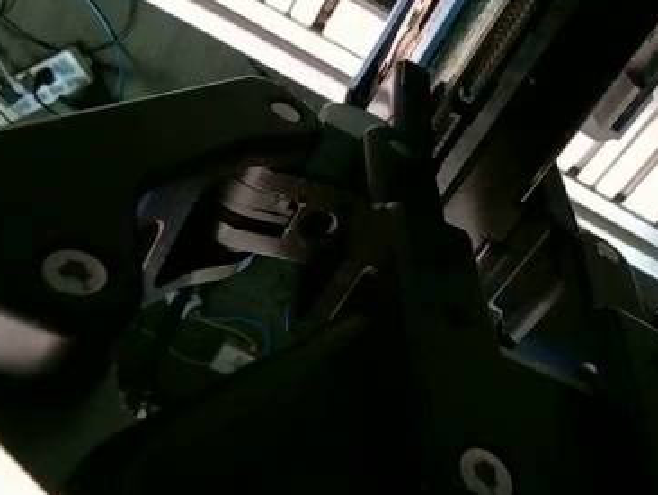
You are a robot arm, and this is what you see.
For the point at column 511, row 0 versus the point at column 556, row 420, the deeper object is the point at column 511, row 0.
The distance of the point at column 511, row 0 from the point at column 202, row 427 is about 3.7 inches.
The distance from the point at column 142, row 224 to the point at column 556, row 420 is 2.2 inches.
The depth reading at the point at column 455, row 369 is 3.1 inches.
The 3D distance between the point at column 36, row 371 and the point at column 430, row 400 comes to 1.5 inches.
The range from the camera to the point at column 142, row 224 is 3.7 inches.
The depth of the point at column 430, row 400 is 2.9 inches.
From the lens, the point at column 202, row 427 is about 2.7 inches away.
